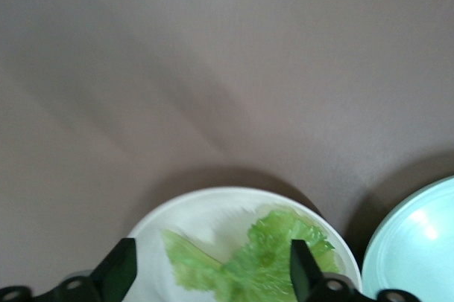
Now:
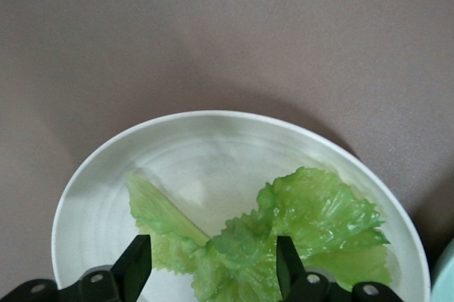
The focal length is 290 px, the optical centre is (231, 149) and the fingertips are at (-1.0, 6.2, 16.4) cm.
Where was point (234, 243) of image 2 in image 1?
[238, 265]
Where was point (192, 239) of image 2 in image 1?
[211, 266]
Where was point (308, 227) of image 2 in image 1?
[282, 247]
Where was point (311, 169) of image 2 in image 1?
[277, 212]
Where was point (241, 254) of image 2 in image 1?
[244, 271]
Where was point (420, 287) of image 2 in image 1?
[354, 272]
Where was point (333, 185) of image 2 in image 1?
[291, 220]
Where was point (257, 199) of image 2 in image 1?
[248, 235]
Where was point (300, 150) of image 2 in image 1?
[269, 201]
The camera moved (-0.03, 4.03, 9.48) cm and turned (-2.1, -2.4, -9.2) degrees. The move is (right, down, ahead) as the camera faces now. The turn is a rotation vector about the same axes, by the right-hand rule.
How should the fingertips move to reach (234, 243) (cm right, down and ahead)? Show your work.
Same point in image 1: (238, 265)
Lens distortion: small
With the camera's turn undone = (238, 265) rotated by (2.1, 2.4, 9.2) degrees = (232, 254)
Parallax in y = 254 - 243 = 11 px
Pixels from centre = 254 - 149 = 105 px
Depth = (focal length * move down - pixels from centre * move ahead) / parallax = (290 * 4.03 - 105 * 9.48) / 11 = (1168.7 - 995.4) / 11 = 173.3 / 11 = 15.8 cm
Right of the camera = (x - centre x) * depth / focal length = (234 - 231) * 15.8 / 290 = 0.2 cm
Down from the camera = (y - centre y) * depth / focal length = (243 - 149) * 15.8 / 290 = 5.1 cm
From the fingertips = (right, down, depth) - fingertips = (0.2, 5.1, 15.8) - (-1.0, 6.2, 16.4) = (1.2, -1.1, -0.6) cm
Between the fingers? maybe
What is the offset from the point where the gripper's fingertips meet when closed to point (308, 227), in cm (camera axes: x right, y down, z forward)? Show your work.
Same point in image 1: (282, 247)
Lens distortion: small
With the camera's turn undone = (282, 247) rotated by (2.1, 2.4, 9.2) degrees = (278, 244)
Parallax in x = 278 - 308 = -30 px
Pixels from centre = 278 - 231 = 47 px
Depth = (focal length * move right - pixels from centre * move ahead) / parallax = (290 * (-0.03) - 47 * 9.48) / (-30) = (-8.7 - 445.56) / (-30) = -454.26 / (-30) = 15.1 cm
Right of the camera = (x - centre x) * depth / focal length = (308 - 231) * 15.1 / 290 = 4.0 cm
Down from the camera = (y - centre y) * depth / focal length = (227 - 149) * 15.1 / 290 = 4.1 cm
From the fingertips = (right, down, depth) - fingertips = (4.0, 4.1, 15.1) - (-1.0, 6.2, 16.4) = (5.0, -2.1, -1.3) cm
Between the fingers? no
